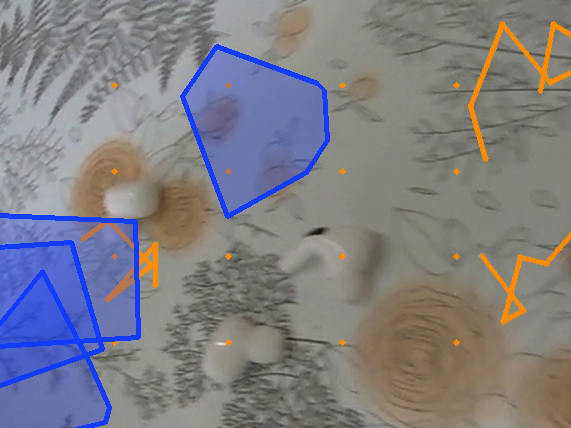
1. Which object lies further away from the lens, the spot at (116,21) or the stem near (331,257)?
the spot at (116,21)
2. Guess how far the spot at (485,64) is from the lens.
0.176 metres
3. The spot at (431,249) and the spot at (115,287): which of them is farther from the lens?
the spot at (115,287)
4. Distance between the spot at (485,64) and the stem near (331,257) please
0.074 metres
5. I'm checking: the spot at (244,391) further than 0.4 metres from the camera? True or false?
false
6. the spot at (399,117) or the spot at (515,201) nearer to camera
the spot at (515,201)
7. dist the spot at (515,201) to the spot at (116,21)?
0.195 metres
